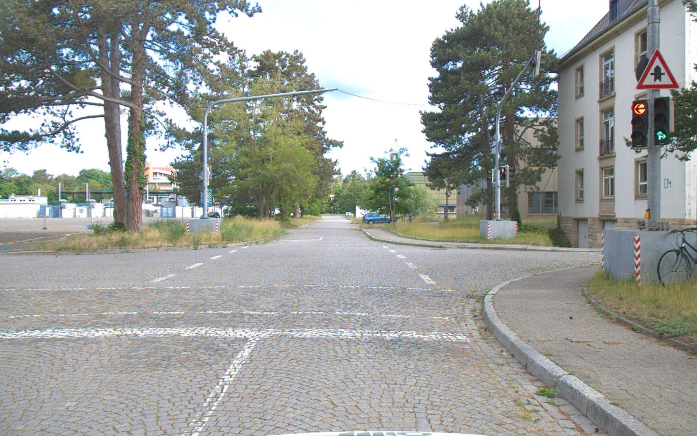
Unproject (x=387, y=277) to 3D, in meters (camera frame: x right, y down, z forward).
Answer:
(0.77, 1.40, 13.56)

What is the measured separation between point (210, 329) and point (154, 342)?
0.79 meters

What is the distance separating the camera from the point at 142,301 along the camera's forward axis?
10169mm

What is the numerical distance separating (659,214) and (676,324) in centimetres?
2721

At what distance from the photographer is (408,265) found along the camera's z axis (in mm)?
16482

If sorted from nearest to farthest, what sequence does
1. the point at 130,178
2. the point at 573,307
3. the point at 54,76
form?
1. the point at 573,307
2. the point at 54,76
3. the point at 130,178

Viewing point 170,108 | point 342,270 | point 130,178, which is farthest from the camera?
point 170,108

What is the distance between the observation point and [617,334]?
7036 millimetres

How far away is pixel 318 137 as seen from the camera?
70.5 m

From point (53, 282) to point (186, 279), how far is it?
9.55 ft

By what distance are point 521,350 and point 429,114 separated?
41.4m

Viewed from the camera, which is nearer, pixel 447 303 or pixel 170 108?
pixel 447 303

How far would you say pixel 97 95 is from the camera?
25006 millimetres

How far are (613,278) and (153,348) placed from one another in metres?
8.81

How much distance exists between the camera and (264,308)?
935 centimetres

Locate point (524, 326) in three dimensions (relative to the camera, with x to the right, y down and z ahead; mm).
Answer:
(2243, 1406, 7749)

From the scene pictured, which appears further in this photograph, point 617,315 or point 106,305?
point 106,305

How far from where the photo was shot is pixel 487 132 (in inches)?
1840

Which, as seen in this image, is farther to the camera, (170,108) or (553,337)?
(170,108)

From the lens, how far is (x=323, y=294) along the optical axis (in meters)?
10.9

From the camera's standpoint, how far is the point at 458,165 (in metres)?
43.0

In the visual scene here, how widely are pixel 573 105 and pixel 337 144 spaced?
33147mm

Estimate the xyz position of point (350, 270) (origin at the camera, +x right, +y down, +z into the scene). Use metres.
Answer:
(-0.09, 1.35, 14.80)
